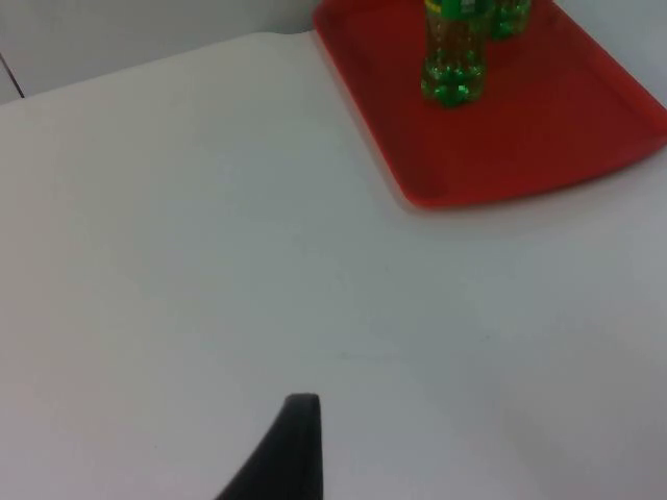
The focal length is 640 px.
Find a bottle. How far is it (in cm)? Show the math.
Pixel: (456, 23)
Edge pixels: (428, 51), (484, 54)
Apparent size = sqrt((484 - 428)**2 + (54 - 51)**2) = 56 px
Real size ~ 5.2 cm
Distance from the camera = focal length * real size / apparent size = 640 * 5.2 / 56 = 59.4 cm
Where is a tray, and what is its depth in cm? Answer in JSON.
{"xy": [561, 119], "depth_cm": 60.2}
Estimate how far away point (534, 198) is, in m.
0.54
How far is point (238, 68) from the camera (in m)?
0.70
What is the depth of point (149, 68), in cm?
71.0
